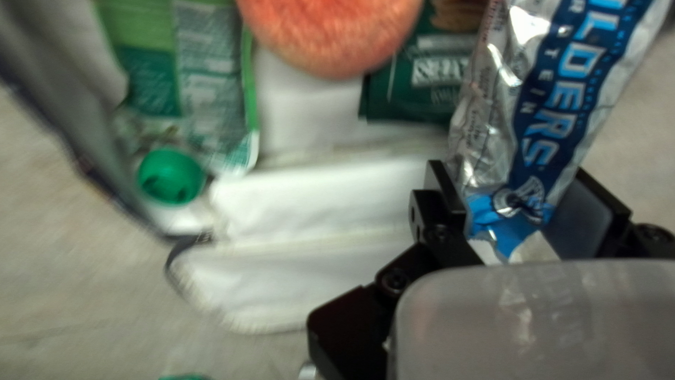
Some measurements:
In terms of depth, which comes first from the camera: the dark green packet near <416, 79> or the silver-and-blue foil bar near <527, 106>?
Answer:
the silver-and-blue foil bar
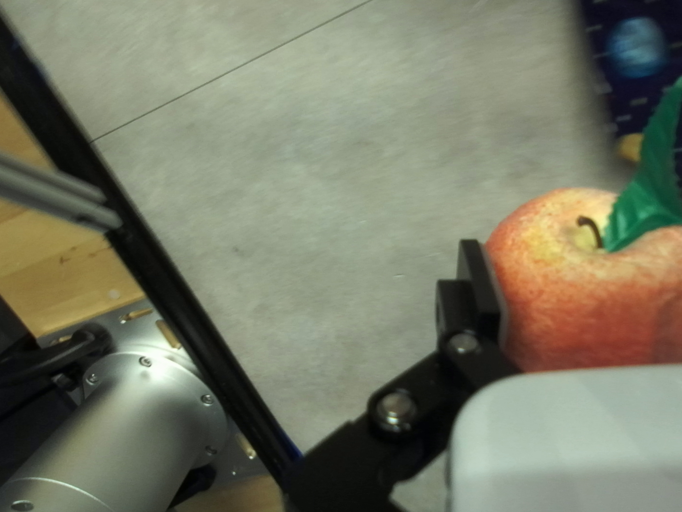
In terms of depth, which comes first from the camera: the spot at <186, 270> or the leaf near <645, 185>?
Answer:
the leaf near <645, 185>
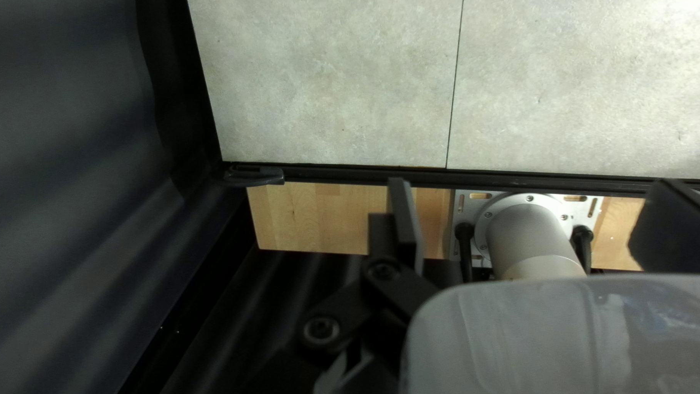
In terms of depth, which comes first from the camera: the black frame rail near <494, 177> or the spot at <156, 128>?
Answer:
the black frame rail near <494, 177>
